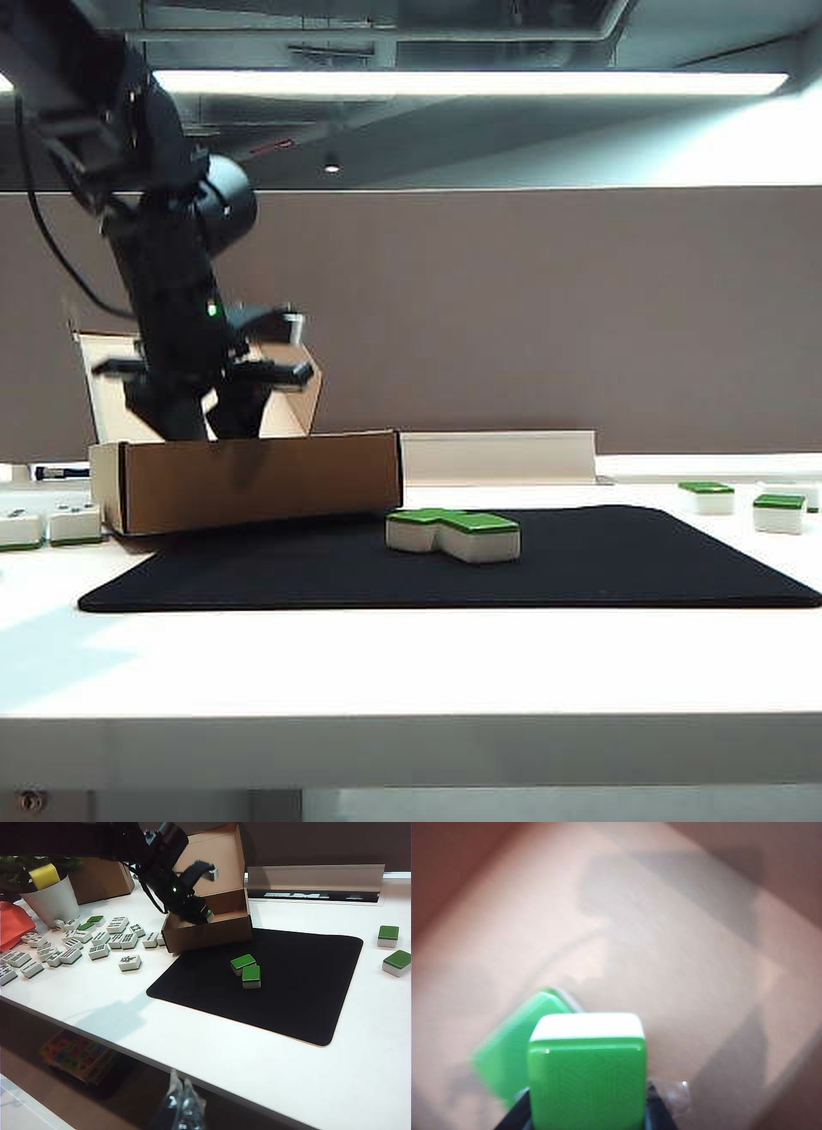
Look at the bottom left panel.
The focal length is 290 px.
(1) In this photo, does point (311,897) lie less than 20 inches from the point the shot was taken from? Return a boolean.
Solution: False
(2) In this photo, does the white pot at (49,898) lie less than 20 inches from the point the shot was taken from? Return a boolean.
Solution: False
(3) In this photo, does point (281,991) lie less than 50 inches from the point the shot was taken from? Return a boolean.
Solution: True
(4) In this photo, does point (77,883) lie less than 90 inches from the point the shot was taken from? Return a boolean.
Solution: True
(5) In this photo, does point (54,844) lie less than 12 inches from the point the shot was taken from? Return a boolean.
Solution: False
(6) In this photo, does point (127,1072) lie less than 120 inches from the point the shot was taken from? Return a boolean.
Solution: True
